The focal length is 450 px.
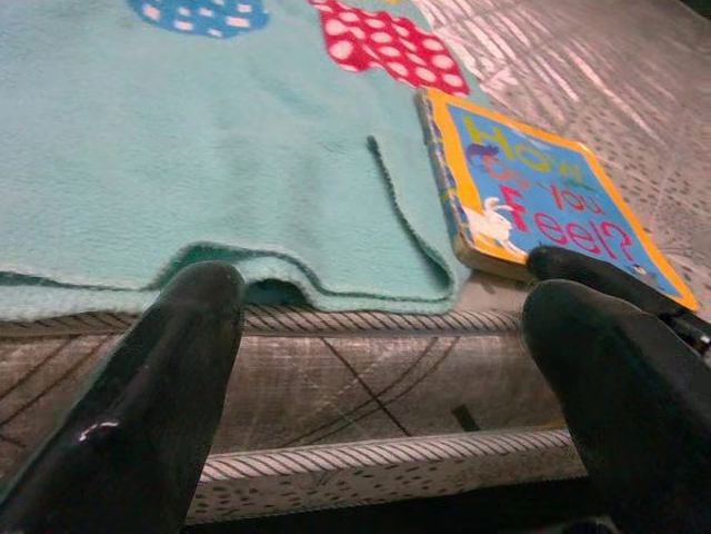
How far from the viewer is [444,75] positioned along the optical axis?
0.418m

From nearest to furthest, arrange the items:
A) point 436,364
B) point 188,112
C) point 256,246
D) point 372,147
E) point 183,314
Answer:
point 183,314, point 256,246, point 436,364, point 188,112, point 372,147

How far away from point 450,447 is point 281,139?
0.622 ft

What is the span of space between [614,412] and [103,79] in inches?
10.81

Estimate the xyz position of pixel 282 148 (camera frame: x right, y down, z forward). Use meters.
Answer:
(-0.041, -0.065, 0.248)

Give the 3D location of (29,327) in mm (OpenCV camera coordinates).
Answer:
(-107, 20, 147)

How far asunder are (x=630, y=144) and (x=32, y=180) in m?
0.501

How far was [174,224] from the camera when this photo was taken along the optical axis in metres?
0.184

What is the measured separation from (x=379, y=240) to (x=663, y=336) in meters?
0.159

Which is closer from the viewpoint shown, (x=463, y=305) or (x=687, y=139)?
(x=463, y=305)

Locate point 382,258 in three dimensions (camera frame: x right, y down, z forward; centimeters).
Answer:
(1.2, -0.4, 21.5)

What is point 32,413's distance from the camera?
6.05 inches

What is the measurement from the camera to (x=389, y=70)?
1.239 feet

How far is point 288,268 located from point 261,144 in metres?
0.097

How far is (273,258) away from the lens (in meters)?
0.179

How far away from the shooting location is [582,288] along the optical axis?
89 mm

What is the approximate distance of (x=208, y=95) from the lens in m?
0.263

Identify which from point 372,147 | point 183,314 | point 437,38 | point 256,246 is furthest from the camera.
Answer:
point 437,38

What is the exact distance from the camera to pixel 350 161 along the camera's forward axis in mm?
262

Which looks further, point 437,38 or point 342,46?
point 437,38

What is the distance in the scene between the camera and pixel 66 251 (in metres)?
0.162

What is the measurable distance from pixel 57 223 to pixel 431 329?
0.518 ft

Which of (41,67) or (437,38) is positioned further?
(437,38)
